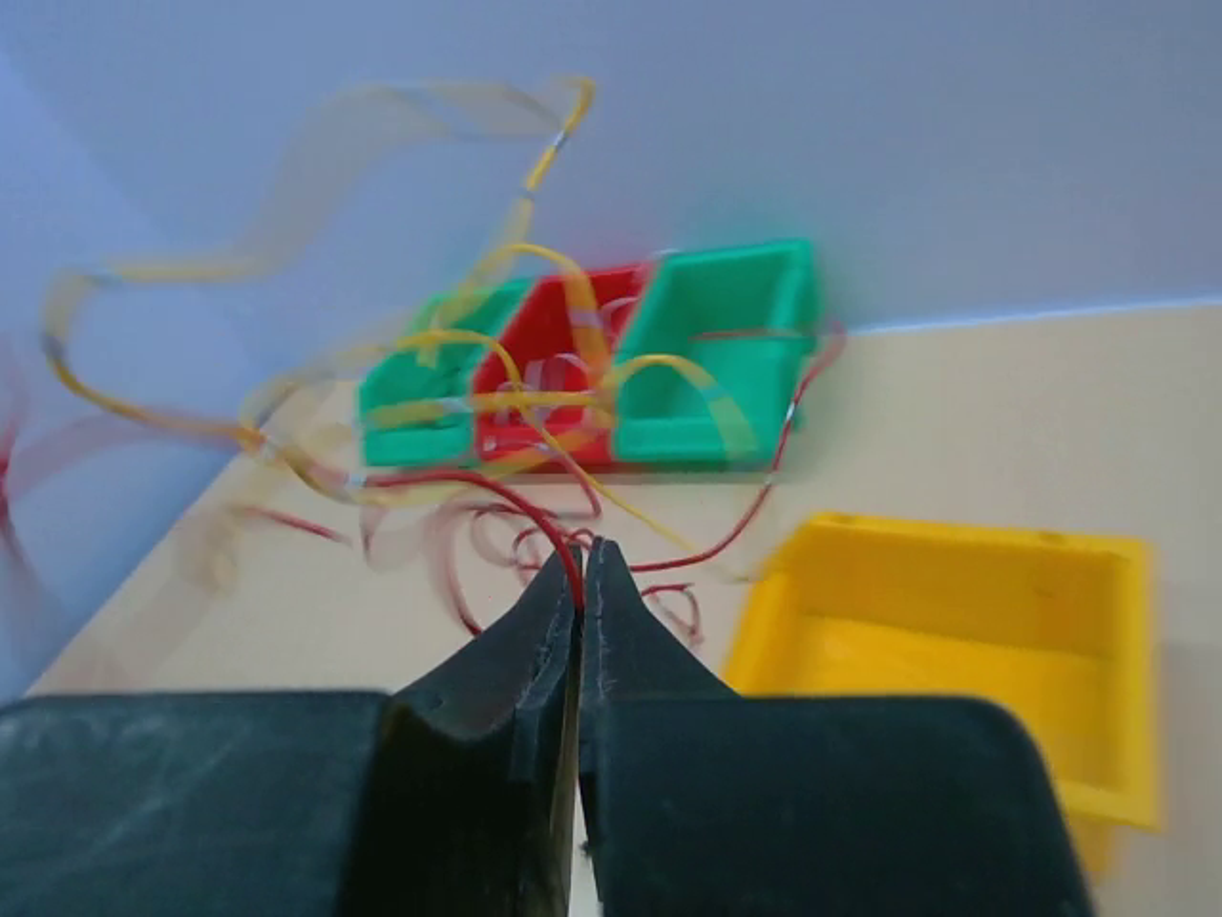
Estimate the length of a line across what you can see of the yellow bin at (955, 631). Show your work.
True size: about 16.6 cm
Edges: (789, 537), (1155, 727)
Apparent size = sqrt((1155 - 789)^2 + (727 - 537)^2) = 412 px
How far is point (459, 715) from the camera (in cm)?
6.9
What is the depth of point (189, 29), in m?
0.604
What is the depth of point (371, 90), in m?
0.593
